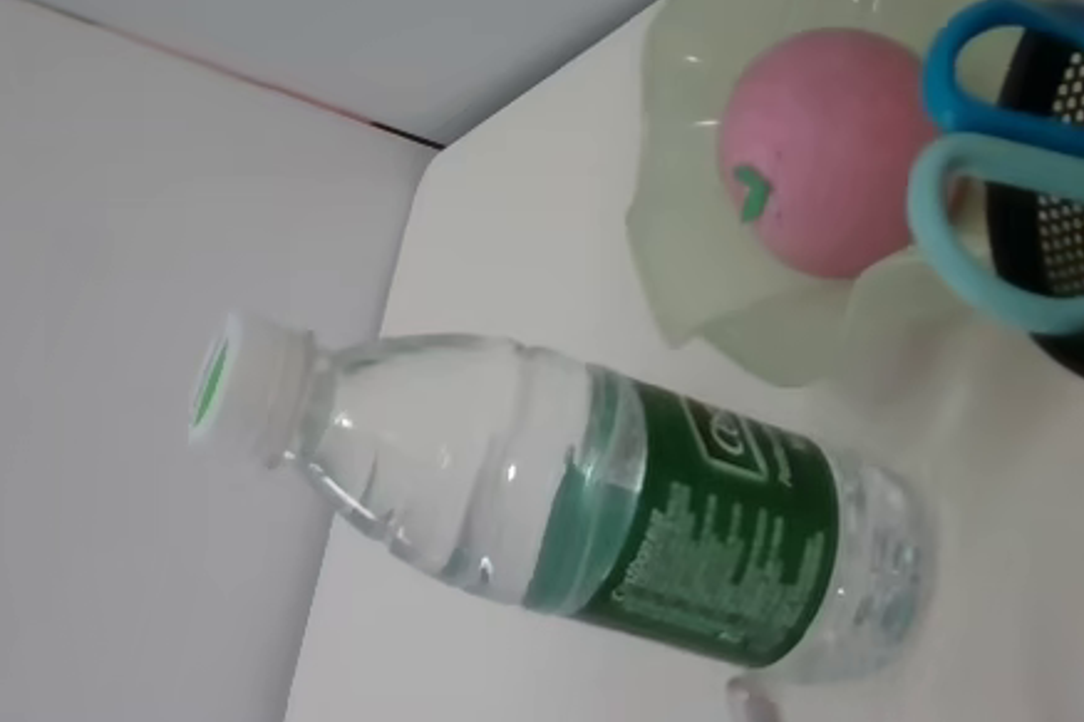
how wide the bottle is?

Best guess: 56 mm.

Give me the range from the camera to the bottle.

336 mm, roughly.

How long is the bottle from one end to the other?

Around 178 mm, longest side.

